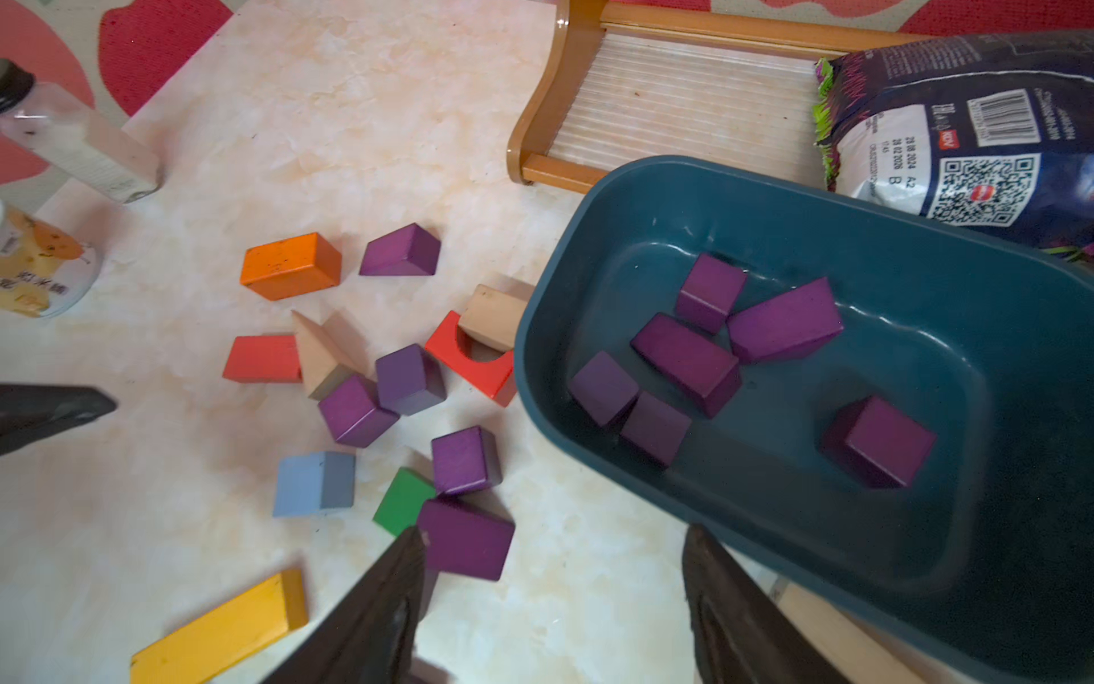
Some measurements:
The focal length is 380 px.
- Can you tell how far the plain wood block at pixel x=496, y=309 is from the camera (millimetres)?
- about 239 mm
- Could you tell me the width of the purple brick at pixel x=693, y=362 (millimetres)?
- about 30 mm
